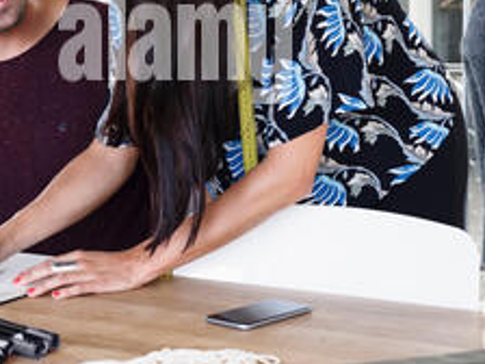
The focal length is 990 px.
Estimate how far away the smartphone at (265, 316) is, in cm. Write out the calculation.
Edges: (216, 325), (303, 303)
True size across the view ≈ 10.1 cm
Size in pixels = √((303 - 216)² + (325 - 303)²) = 90 px
Distance from the camera = focal length · true size / size in pixels = 990 · 10.1 / 90 = 111.1 cm
